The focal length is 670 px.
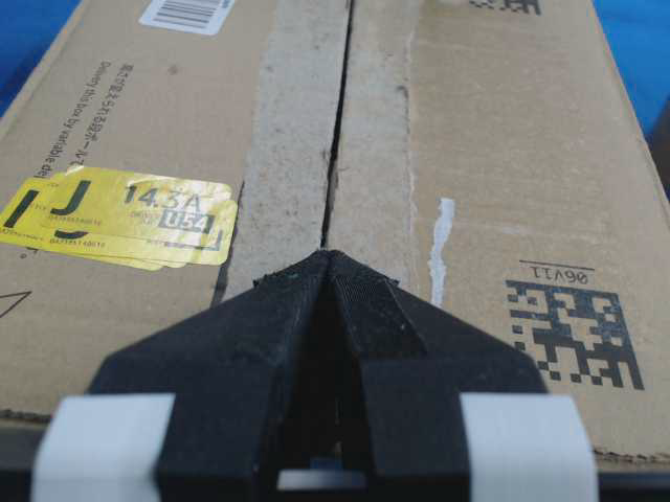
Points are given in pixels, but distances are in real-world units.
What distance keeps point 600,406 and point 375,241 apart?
7.0cm

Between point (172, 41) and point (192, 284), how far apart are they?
0.311ft

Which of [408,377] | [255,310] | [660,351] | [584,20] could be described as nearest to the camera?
[408,377]

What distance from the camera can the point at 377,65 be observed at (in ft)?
0.728

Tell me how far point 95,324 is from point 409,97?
0.382ft

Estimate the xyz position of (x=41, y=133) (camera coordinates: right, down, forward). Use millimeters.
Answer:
(-79, -32, 185)

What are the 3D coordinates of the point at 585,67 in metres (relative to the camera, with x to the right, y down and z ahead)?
(0.092, -0.063, 0.234)

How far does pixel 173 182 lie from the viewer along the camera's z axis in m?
0.176

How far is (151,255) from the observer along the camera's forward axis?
0.158 m

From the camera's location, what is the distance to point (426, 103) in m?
0.210

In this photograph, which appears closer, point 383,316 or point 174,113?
point 383,316

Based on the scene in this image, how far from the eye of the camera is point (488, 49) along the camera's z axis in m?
0.235

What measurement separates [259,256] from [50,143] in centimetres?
6.6

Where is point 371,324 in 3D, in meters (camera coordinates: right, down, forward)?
(0.007, 0.011, 0.096)

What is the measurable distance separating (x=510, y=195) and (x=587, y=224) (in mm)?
23

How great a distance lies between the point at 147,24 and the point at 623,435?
0.628 ft

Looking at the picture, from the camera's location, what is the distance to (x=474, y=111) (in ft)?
0.688

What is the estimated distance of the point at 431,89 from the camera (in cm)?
21.5

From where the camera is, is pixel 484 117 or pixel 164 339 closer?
pixel 164 339

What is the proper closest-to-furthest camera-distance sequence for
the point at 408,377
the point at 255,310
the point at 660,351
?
the point at 408,377, the point at 255,310, the point at 660,351

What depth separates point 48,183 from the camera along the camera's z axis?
0.172 m

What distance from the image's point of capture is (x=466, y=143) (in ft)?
0.652
